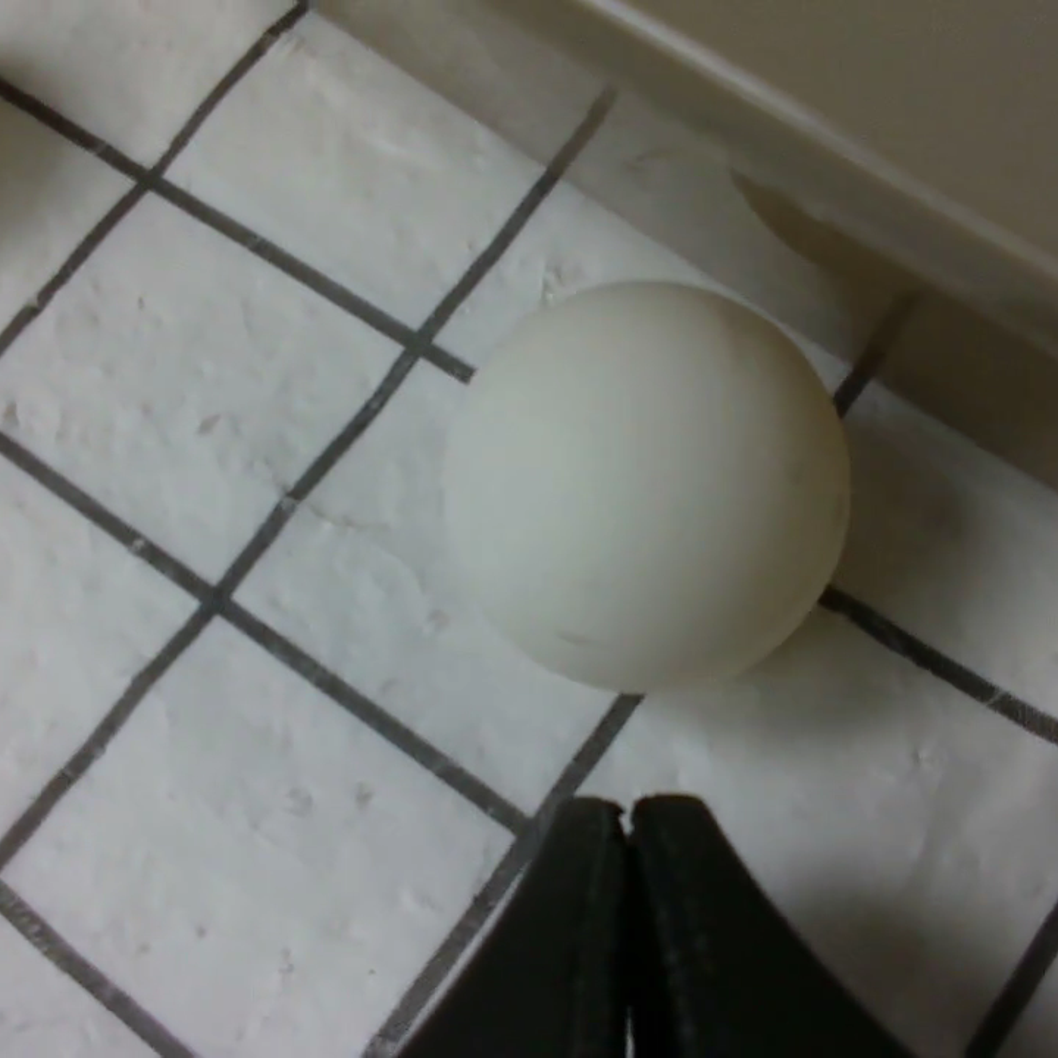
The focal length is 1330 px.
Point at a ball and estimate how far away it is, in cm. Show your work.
Location: (647, 475)
Edges: (646, 282), (646, 689)
Apparent span = 689 − 282 = 407 px
Actual span ≈ 4.1 cm
Distance = focal length × actual span / apparent span = 1330 × 4.1 / 407 = 13.4 cm
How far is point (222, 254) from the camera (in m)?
0.175
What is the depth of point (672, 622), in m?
0.121
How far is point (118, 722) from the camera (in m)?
0.155
